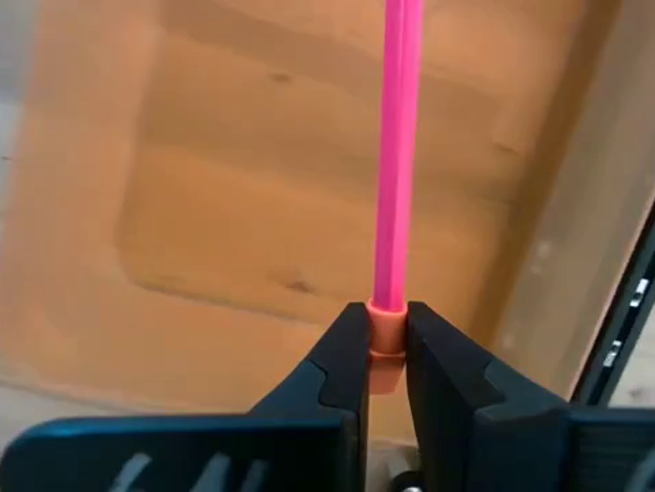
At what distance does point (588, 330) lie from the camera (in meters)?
0.165

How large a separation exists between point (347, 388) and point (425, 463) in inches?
1.35

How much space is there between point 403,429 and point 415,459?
0.020 meters

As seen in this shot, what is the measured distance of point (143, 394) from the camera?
206 mm

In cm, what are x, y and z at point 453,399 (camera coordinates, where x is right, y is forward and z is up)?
(2.0, 6.8, -2.4)

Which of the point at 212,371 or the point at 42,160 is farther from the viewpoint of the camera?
the point at 212,371

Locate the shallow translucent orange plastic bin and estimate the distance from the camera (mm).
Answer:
(231, 178), 186 mm

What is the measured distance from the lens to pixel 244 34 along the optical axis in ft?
0.569

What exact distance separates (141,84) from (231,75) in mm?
35

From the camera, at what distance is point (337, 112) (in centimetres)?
18.3

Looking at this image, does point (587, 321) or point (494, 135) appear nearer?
point (587, 321)

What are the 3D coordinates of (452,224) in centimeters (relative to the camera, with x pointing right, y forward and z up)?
(5.7, 19.8, 1.0)

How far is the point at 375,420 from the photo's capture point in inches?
8.75

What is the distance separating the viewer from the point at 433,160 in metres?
0.190

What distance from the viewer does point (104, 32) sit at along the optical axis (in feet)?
0.556

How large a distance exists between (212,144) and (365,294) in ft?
0.304

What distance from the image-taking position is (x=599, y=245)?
0.168 m
